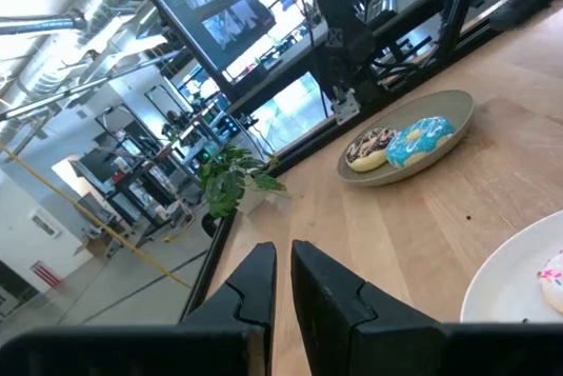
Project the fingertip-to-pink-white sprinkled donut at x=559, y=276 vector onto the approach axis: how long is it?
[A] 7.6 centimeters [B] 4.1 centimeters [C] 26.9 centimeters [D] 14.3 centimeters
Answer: [A] 7.6 centimeters
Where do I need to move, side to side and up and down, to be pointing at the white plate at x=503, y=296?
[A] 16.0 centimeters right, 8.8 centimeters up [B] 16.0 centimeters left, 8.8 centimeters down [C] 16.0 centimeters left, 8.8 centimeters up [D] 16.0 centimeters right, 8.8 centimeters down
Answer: [D] 16.0 centimeters right, 8.8 centimeters down
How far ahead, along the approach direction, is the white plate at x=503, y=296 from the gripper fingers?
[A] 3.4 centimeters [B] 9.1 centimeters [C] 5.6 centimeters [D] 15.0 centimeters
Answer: [B] 9.1 centimeters
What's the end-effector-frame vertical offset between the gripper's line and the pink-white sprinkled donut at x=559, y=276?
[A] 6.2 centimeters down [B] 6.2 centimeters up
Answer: [A] 6.2 centimeters down
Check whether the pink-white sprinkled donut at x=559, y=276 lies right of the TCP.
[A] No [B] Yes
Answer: [B] Yes
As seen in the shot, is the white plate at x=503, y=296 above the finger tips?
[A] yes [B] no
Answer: [B] no
